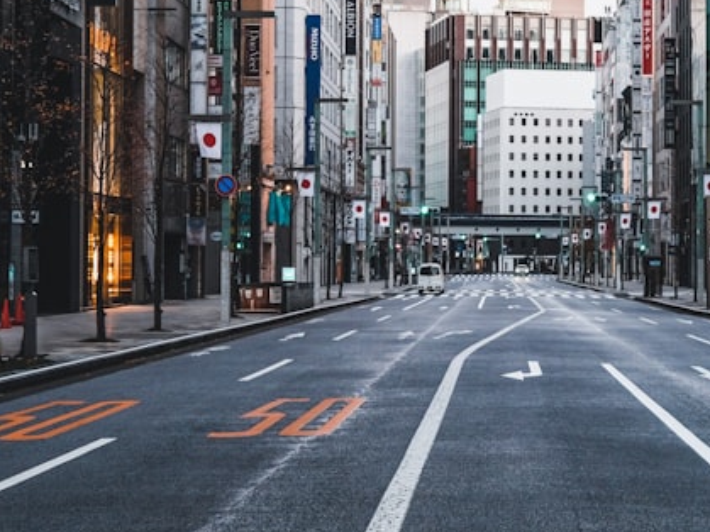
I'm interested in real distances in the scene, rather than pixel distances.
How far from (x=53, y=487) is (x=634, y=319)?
35.0 m

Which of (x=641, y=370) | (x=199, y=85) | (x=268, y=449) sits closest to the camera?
(x=268, y=449)

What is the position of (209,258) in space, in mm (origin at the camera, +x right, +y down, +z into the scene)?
(-6829, -380, 68331)

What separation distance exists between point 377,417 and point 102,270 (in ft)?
48.9

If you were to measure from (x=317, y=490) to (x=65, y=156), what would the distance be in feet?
113

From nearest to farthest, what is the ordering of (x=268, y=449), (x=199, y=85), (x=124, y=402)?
(x=268, y=449) → (x=124, y=402) → (x=199, y=85)

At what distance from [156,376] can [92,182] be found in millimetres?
24689

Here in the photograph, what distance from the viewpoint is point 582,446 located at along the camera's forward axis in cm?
1245

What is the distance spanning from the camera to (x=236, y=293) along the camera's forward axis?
51945 millimetres

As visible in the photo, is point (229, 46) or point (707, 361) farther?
point (229, 46)

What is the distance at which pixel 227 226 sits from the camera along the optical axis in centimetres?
3672

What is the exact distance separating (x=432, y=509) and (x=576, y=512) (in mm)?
932

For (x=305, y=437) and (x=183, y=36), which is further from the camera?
(x=183, y=36)

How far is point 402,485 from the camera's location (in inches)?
405

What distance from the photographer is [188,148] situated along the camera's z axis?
55.9 metres

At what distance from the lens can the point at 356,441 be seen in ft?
42.5

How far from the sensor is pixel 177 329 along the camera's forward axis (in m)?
34.3

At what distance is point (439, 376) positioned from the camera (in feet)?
66.9

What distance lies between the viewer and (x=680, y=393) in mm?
17755

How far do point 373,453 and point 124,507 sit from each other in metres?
2.96

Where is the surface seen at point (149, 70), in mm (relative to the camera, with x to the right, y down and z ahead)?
(-7867, -7577, 55728)

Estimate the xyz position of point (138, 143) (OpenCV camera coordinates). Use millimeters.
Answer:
(-7098, -4065, 47674)
